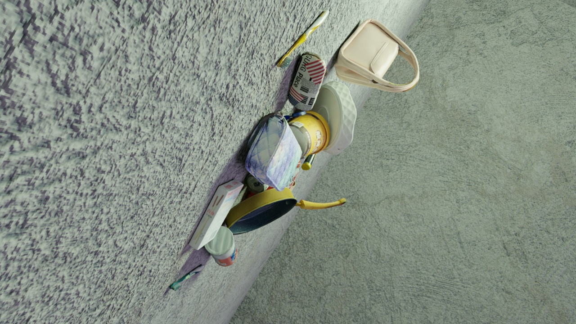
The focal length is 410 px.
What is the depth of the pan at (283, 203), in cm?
111.1
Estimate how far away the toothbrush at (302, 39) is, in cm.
79.1
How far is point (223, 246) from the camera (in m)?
1.032
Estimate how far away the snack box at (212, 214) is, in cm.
90.9
